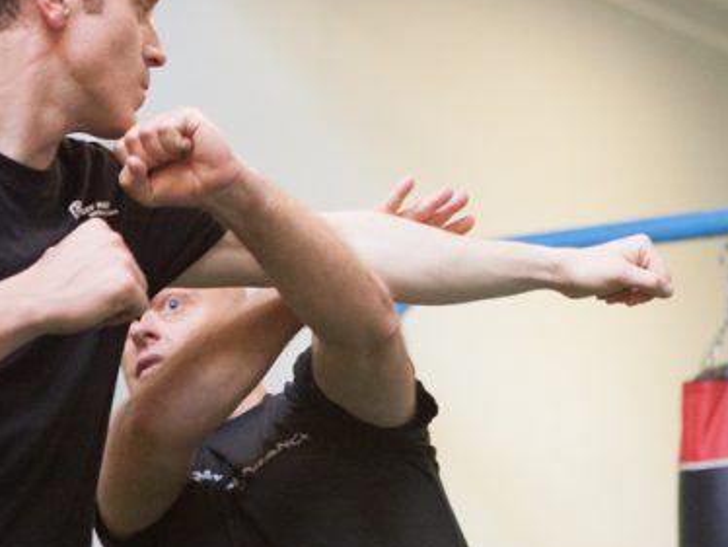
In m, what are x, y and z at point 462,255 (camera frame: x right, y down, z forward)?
(0.13, -0.02, 2.41)

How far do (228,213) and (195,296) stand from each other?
0.70 m

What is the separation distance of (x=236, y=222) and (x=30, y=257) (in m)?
0.24

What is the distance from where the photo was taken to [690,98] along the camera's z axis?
6.40 metres

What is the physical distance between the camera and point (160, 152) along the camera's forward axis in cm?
195

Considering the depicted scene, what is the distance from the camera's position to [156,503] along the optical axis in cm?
250

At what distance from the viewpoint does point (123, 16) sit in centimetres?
231

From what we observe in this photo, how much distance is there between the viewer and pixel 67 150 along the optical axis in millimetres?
2311

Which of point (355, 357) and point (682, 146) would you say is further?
point (682, 146)

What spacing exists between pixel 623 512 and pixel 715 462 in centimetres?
136

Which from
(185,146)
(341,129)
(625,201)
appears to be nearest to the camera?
(185,146)

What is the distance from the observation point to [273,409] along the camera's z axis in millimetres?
2536

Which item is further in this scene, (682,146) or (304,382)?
(682,146)

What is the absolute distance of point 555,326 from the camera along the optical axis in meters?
5.59

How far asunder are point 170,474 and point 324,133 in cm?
256

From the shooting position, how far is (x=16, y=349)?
1990 mm

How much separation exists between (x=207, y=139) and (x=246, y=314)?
0.54m

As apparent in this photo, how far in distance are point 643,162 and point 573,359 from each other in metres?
0.83

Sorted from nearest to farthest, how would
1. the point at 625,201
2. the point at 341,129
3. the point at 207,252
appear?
the point at 207,252 < the point at 341,129 < the point at 625,201

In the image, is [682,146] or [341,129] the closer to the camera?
[341,129]

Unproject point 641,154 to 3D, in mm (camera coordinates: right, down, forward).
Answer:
(902, -386, 6125)

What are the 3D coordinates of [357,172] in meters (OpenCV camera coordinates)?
(-0.02, -0.27, 5.02)

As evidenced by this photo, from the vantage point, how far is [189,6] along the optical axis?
15.1 ft
